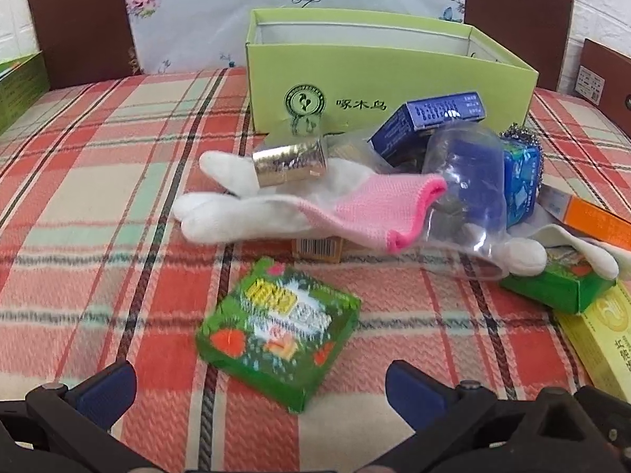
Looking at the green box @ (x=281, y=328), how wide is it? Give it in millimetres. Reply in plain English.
roughly 61 mm
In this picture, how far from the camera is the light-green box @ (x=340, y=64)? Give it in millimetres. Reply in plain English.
Somewhere near 287 mm.
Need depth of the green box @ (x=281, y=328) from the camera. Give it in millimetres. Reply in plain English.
180 mm.
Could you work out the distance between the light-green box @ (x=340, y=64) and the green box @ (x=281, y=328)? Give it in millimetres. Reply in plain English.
About 229 mm apart.
